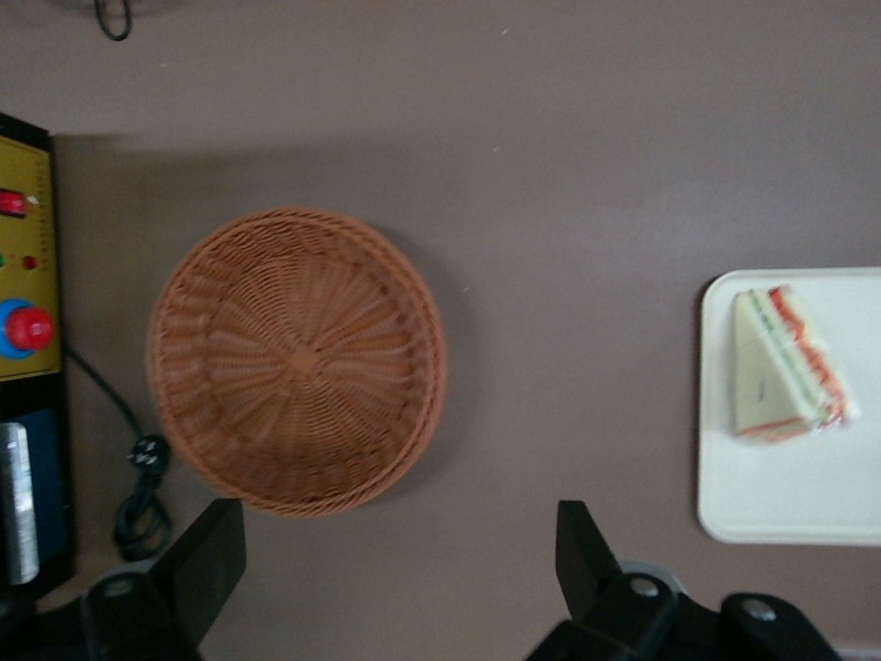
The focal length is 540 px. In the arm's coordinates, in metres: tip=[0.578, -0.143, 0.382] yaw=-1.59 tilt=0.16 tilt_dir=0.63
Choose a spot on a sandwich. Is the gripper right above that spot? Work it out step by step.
Sandwich: pixel (785, 364)
Where the gripper would land: (467, 376)
Error right in the picture ≈ 0.281 m
Error up in the picture ≈ 0.016 m
Picture right, in the arm's axes = (cos(yaw), sin(yaw)) = (cos(-1.59), sin(-1.59)) = (-0.019, -1.000)
Picture up, in the arm's axes = (-sin(yaw), cos(yaw)) = (1.000, -0.019)
Move = error right · picture right + error up · picture up = 0.281 · (-0.019, -1.000) + 0.016 · (1.000, -0.019) = (0.011, -0.281) m
New position = tip + move = (0.578, -0.143) + (0.011, -0.281) = (0.589, -0.424) m
Length of the move = √(0.011² + (-0.281)²) = 0.281 m
Lined up (within 0.02 m)? 0.281 ≥ 0.02, so no
